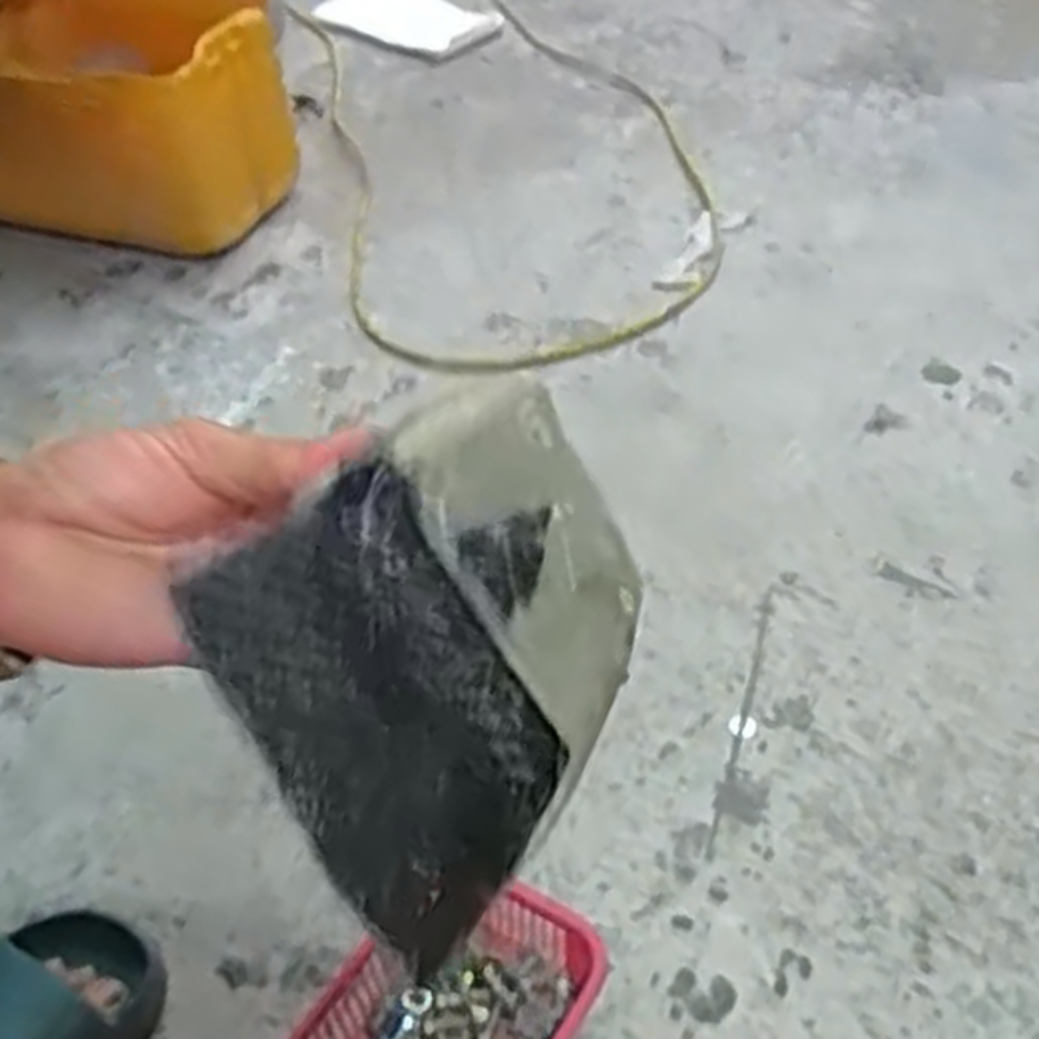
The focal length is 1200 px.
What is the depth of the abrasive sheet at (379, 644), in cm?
30.2
